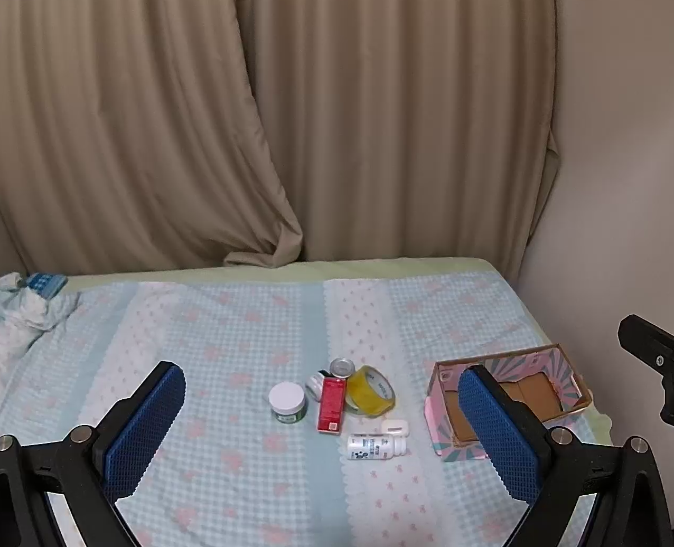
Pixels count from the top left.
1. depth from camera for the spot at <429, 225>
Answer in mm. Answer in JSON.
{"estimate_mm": 1091}
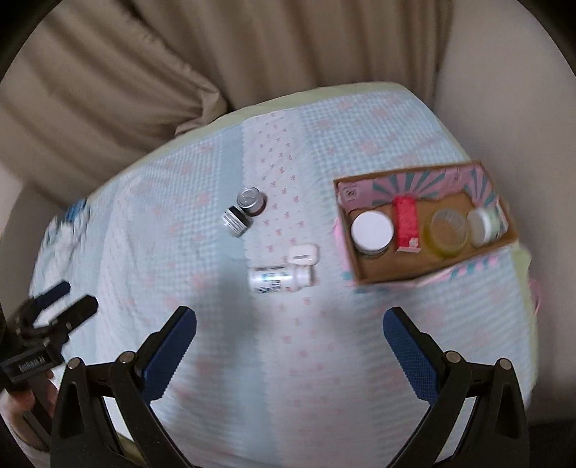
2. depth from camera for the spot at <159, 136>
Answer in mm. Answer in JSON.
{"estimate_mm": 794}
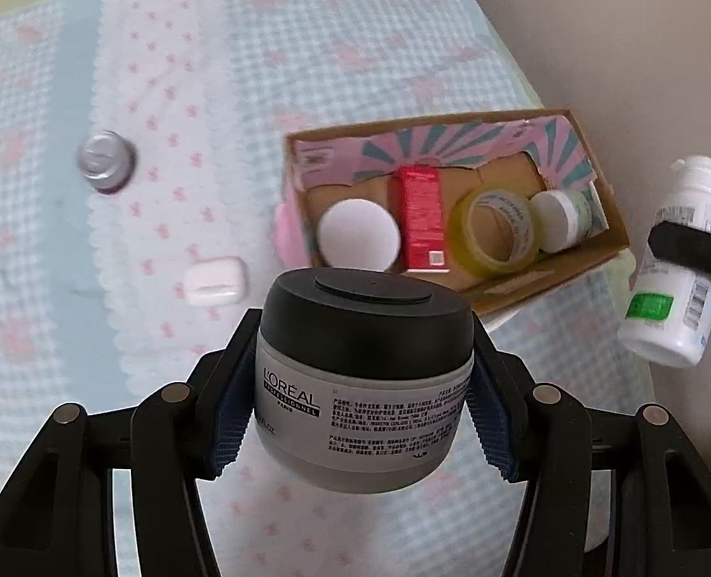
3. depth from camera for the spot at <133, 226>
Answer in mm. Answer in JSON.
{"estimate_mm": 331}
